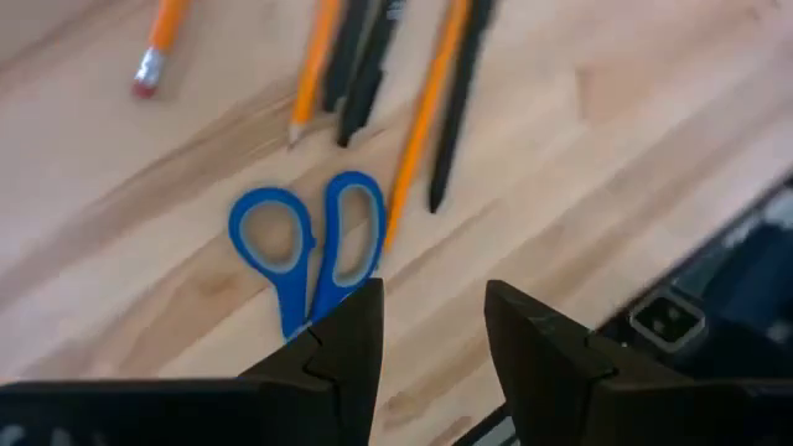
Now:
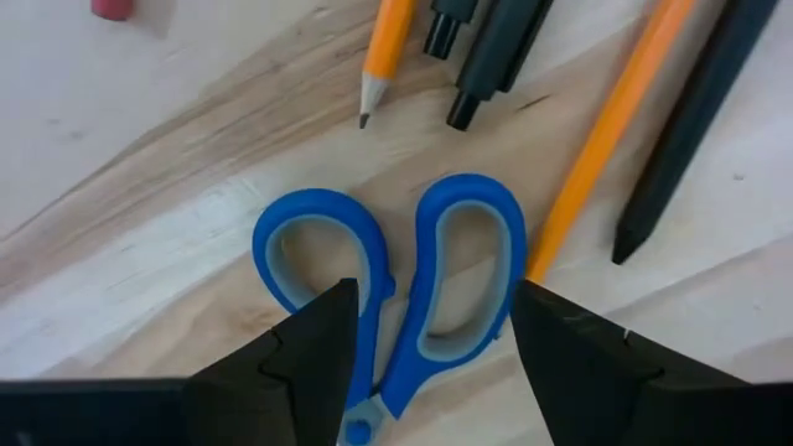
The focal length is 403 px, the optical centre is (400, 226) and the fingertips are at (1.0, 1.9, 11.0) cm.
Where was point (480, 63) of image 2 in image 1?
[350, 114]
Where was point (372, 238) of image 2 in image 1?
[302, 211]
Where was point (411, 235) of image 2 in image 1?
[321, 209]
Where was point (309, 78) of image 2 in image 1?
[259, 125]
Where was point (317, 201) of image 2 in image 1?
[271, 192]
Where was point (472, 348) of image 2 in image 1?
[363, 276]
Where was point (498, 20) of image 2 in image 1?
[357, 95]
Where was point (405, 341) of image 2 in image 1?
[325, 276]
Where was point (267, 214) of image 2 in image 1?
[238, 204]
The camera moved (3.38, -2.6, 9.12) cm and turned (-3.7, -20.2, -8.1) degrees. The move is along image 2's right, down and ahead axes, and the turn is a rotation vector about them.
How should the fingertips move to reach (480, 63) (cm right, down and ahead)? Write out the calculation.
In image 1: (350, 114)
Lens distortion: small
Corrected for the turn = (350, 114) rotated by (3.7, 20.2, 8.1) degrees = (513, 86)
Parallax in x = 513 - 480 = 33 px
Pixels from centre = 513 - 400 = 113 px
Depth = (focal length · move right - pixels from centre · move ahead) / parallax = (403 · 3.38 - 113 · 9.12) / 33 = (1362.14 - 1030.56) / 33 = 331.58 / 33 = 10.0 cm
Right of the camera = (x - centre x) · depth / focal length = (480 - 400) · 10.0 / 403 = 2.0 cm
Down from the camera = (y - centre y) · depth / focal length = (63 - 226) · 10.0 / 403 = -4.0 cm
Offset = (right, down, depth) - fingertips = (2.0, -4.0, 10.0) - (1.0, 1.9, 11.0) = (1.0, -5.9, -1.0) cm
Is that point where the fingertips would close? no
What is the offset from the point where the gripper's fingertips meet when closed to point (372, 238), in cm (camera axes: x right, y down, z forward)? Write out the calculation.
In image 1: (302, 211)
Lens distortion: small
Corrected for the turn = (302, 211) rotated by (3.7, 20.2, 8.1) degrees = (450, 182)
Parallax in x = 450 - 372 = 78 px
Pixels from centre = 450 - 400 = 50 px
Depth = (focal length · move right - pixels from centre · move ahead) / parallax = (403 · 3.38 - 50 · 9.12) / 78 = (1362.14 - 456) / 78 = 906.14 / 78 = 11.6 cm
Right of the camera = (x - centre x) · depth / focal length = (372 - 400) · 11.6 / 403 = -0.8 cm
Down from the camera = (y - centre y) · depth / focal length = (238 - 226) · 11.6 / 403 = 0.3 cm
Offset = (right, down, depth) - fingertips = (-0.8, 0.3, 11.6) - (1.0, 1.9, 11.0) = (-1.8, -1.6, 0.6) cm
Is that point where the fingertips would close? maybe
